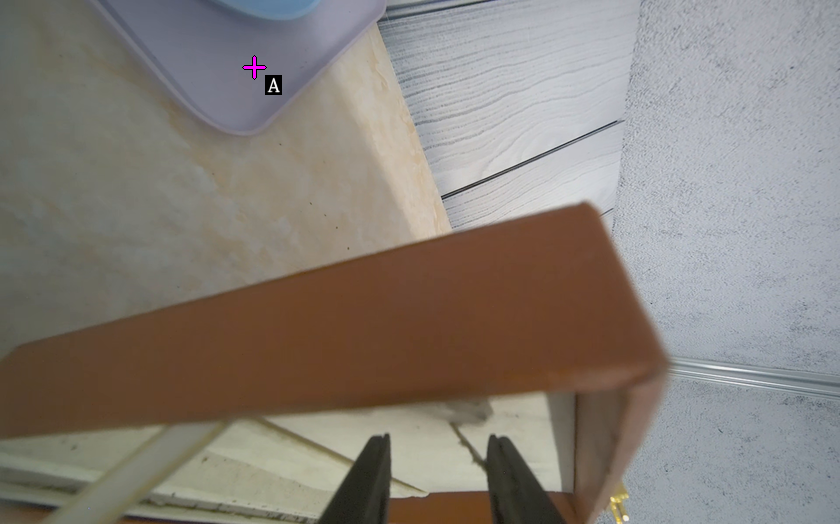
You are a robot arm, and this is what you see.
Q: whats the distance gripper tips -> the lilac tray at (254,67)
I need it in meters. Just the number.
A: 0.238
